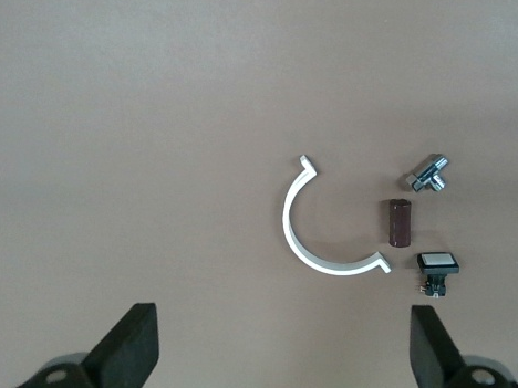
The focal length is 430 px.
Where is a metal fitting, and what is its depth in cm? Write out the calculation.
Position in the image: (426, 178)
Endpoints: (416, 191), (447, 161)
Size in the image = √((447 - 416)² + (191 - 161)²) = 43 px
Physical size ≈ 5.7 cm
Distance = focal length · physical size / size in the image = 430 · 5.7 / 43 = 57.0 cm
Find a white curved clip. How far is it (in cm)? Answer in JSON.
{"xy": [375, 261], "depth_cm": 59.2}
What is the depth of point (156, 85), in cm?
55.9
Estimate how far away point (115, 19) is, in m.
0.540
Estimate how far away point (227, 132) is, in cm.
57.3
